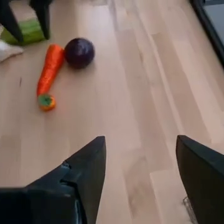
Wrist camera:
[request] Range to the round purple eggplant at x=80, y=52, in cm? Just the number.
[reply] 44.6
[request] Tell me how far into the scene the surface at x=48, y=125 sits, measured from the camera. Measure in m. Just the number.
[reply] 0.420
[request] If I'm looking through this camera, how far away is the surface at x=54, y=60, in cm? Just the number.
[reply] 45.3
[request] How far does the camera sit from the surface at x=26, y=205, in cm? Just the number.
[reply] 3.6
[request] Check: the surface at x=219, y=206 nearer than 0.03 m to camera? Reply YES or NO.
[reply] NO.
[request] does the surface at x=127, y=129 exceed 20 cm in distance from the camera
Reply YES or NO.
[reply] YES.
